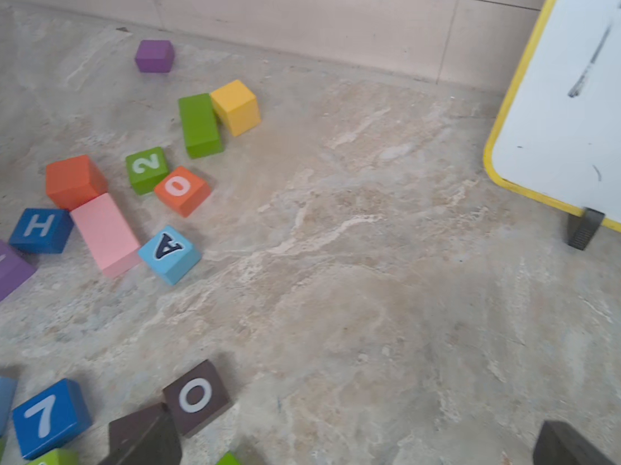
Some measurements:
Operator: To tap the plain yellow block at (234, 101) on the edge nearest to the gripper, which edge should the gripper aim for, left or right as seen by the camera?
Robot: right
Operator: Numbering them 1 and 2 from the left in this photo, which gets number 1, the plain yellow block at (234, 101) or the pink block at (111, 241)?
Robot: the pink block
